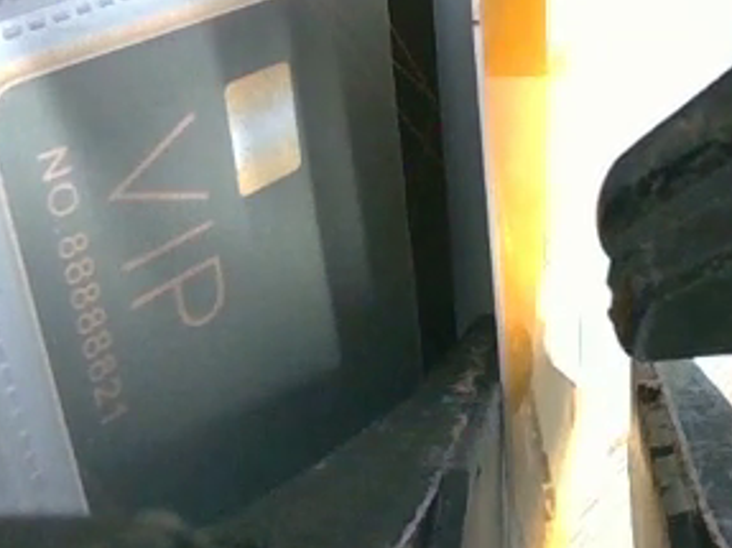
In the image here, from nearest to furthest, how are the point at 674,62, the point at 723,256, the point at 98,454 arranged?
the point at 723,256
the point at 98,454
the point at 674,62

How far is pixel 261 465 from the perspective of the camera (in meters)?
0.114

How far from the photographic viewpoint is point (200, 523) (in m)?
0.110

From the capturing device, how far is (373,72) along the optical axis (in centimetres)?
11.3

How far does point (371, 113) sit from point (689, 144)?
0.044 metres

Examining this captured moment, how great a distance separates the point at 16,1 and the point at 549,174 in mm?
52

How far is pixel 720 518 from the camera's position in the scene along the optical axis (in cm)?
7.6

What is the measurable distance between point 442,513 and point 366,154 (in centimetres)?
4.3

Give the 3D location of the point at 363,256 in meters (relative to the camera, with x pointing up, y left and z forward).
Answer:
(0.002, 0.000, 0.117)

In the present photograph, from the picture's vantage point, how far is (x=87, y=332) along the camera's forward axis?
9.6cm

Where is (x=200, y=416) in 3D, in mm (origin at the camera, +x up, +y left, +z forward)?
(-13, 14, 106)

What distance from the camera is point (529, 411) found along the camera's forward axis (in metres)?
0.122

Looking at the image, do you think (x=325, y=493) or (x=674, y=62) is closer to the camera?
(x=325, y=493)

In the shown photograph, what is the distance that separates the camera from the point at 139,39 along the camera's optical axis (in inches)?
3.69

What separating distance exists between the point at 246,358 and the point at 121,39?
3.2 cm

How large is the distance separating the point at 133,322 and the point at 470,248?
0.043 metres

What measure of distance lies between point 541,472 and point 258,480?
0.033 metres

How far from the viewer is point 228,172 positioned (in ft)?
0.336

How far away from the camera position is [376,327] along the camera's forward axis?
0.397 ft

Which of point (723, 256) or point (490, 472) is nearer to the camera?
point (723, 256)

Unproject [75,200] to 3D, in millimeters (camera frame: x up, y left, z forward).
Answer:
(6, 22, 93)

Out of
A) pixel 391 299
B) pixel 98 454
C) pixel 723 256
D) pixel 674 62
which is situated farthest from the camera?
pixel 674 62

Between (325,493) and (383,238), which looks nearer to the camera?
(325,493)
